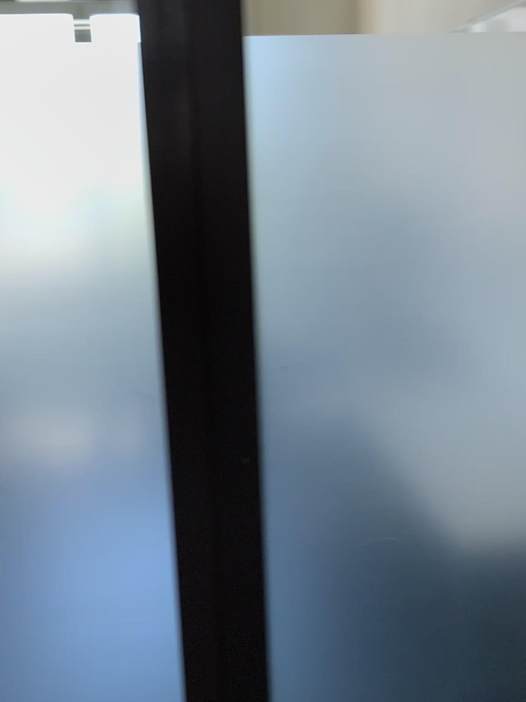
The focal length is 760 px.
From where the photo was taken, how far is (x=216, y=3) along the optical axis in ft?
3.49

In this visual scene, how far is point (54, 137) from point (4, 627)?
828 millimetres

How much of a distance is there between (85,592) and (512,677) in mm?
812

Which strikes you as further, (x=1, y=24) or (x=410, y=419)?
(x=410, y=419)

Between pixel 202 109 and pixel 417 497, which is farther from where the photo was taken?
pixel 417 497

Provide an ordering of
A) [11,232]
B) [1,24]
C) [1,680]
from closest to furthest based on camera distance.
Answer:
1. [1,24]
2. [11,232]
3. [1,680]

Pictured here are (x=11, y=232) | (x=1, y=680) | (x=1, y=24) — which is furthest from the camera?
(x=1, y=680)

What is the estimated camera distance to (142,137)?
3.73 ft

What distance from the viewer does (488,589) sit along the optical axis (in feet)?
4.51

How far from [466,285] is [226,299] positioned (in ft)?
1.28

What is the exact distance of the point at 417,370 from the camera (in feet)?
4.12

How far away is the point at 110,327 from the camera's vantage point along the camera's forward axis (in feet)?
3.94

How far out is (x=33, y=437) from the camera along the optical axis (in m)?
1.23

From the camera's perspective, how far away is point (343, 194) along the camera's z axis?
3.85 feet

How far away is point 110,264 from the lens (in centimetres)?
118

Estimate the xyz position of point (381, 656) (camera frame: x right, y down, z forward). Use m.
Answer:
(0.22, 0.56, 1.39)

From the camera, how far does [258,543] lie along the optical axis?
1264 millimetres

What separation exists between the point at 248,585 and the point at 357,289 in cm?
54

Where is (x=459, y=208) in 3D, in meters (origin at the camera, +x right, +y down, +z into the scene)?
(0.31, -0.23, 1.19)

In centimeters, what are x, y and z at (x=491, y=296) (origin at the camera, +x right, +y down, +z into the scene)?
(37, -9, 124)

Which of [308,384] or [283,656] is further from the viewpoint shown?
[283,656]

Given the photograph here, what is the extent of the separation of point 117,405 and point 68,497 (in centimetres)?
18

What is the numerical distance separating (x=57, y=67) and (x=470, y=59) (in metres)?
0.61
